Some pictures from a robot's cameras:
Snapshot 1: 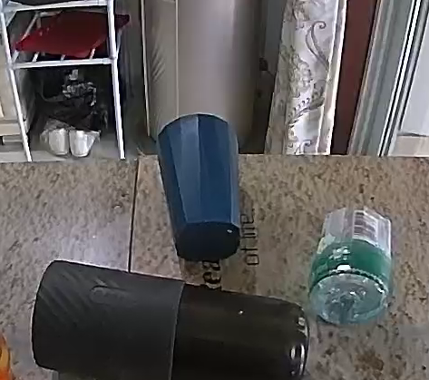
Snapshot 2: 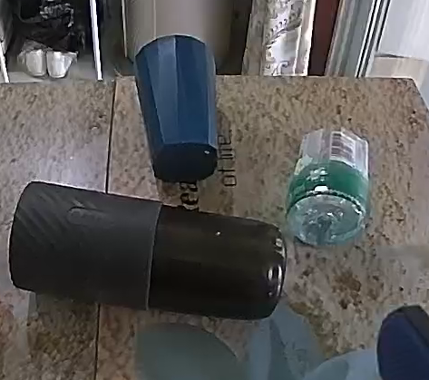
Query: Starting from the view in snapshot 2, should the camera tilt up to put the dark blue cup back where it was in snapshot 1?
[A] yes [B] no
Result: A
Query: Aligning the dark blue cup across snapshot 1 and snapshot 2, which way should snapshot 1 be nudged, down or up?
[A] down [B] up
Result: B
